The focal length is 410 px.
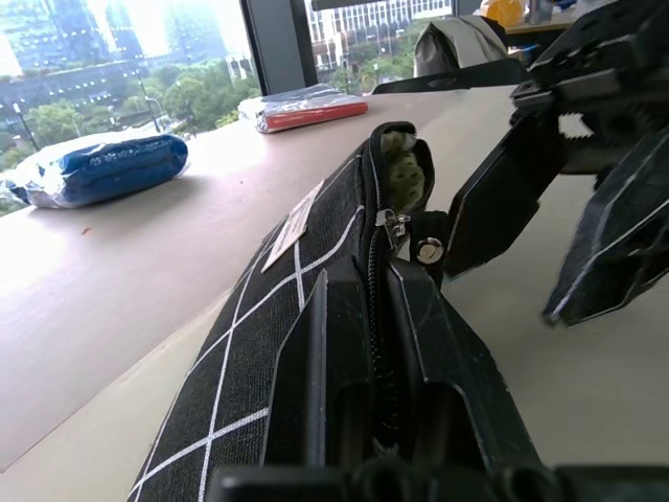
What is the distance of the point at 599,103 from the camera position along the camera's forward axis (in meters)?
0.132

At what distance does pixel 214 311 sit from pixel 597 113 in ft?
0.643

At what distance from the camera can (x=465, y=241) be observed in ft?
0.496

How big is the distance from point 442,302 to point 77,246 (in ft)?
1.180

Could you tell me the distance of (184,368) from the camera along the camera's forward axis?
0.630ft

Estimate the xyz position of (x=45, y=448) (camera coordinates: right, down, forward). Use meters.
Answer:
(-0.114, 0.078, 0.163)

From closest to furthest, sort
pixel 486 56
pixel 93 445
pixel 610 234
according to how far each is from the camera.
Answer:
pixel 610 234, pixel 93 445, pixel 486 56

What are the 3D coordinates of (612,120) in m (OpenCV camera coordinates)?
(0.092, -0.044, 0.134)

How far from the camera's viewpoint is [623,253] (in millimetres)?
98

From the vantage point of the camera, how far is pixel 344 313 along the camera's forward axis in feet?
0.233

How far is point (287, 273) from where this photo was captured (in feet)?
0.451

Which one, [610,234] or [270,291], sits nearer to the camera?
[610,234]

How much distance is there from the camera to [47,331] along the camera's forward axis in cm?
23.7

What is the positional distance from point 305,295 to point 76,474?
114 millimetres

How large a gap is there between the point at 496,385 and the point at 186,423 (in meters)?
0.096

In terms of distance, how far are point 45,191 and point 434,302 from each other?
0.483 metres

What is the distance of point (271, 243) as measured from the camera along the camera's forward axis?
0.559 feet

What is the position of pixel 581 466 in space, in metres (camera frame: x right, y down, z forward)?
(0.032, 0.027, 0.052)

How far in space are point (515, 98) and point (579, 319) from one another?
9.4cm

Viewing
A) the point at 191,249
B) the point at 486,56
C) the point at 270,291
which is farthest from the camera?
the point at 486,56

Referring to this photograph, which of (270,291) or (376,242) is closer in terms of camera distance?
(376,242)

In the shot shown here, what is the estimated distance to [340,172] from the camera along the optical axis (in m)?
0.160

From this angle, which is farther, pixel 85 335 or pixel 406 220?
pixel 85 335
